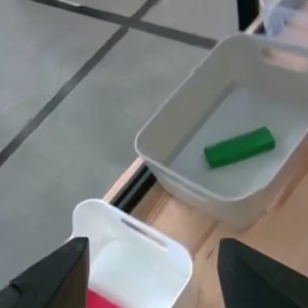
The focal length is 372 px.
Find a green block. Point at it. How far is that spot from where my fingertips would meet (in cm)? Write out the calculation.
Where the fingertips would meet: at (160, 257), depth ≈ 11.0 cm
Green block: at (238, 147), depth ≈ 42.2 cm
Forward = object depth − fingertip depth = 42.2 − 11.0 = 31.2 cm
Right of the fingertips ≈ 11.8 cm
Down from the fingertips ≈ -7.1 cm
Total distance = √(forward² + right² + down²) = √(31.2² + 11.8² + (-7.1)²) = 34.1 cm
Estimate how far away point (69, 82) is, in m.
2.05
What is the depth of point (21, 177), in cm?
178.6
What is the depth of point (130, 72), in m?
1.92
